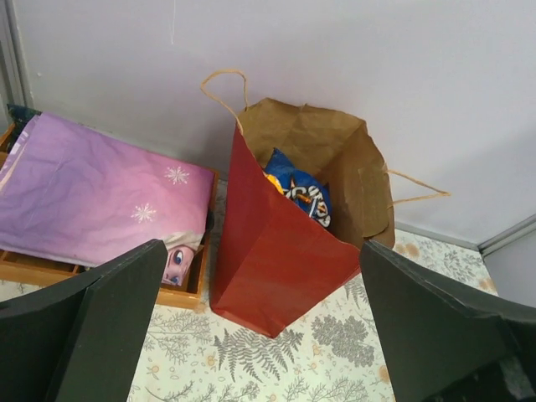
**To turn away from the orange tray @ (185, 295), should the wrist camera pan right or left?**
right

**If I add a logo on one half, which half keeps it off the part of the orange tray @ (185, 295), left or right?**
right

